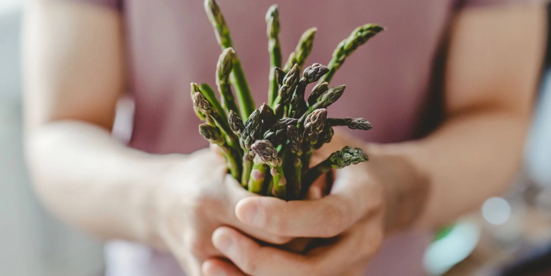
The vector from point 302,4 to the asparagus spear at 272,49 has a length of 16.4 centimetres.
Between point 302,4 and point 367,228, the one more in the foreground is point 367,228.
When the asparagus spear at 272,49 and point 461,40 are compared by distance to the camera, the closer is the asparagus spear at 272,49.
